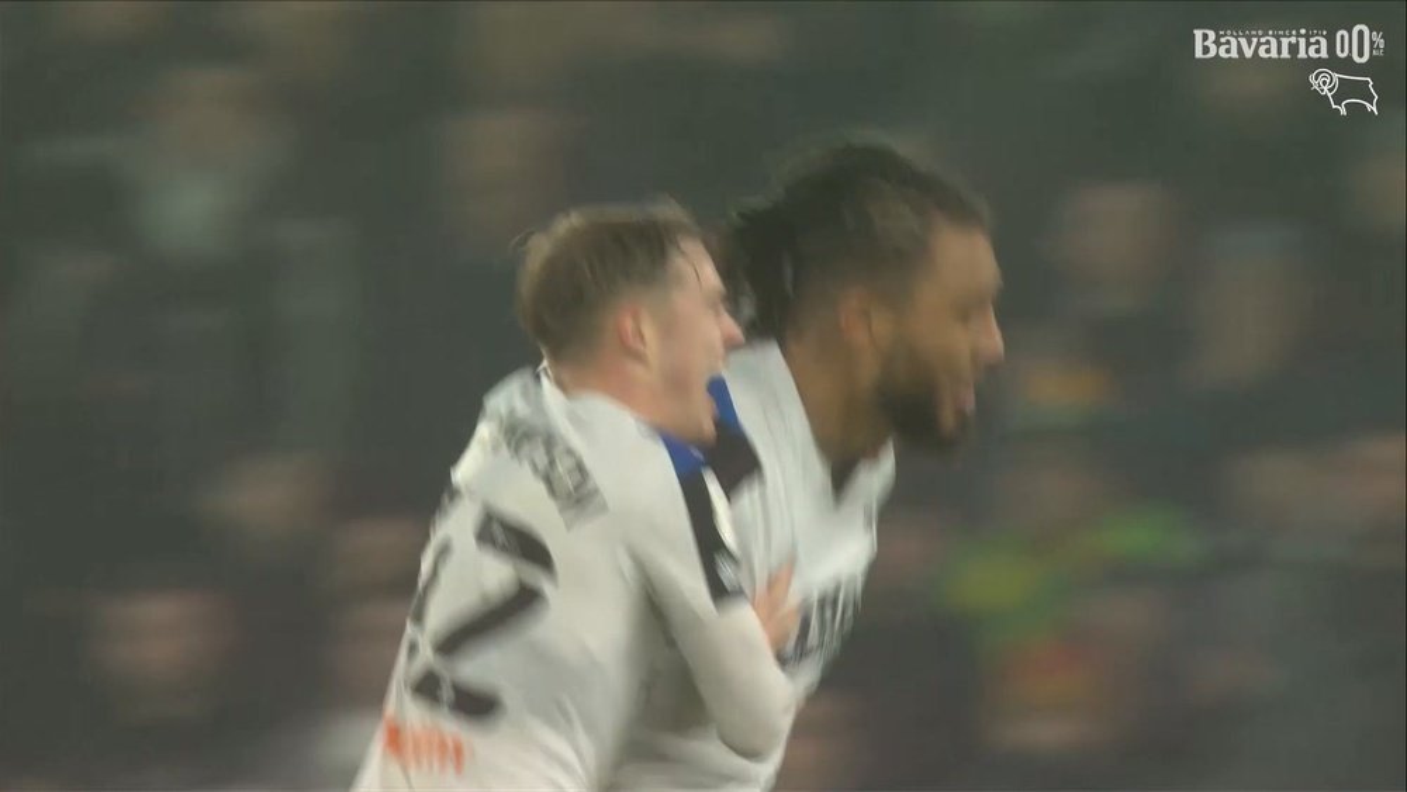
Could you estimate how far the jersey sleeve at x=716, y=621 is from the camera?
That's 239.3 cm.
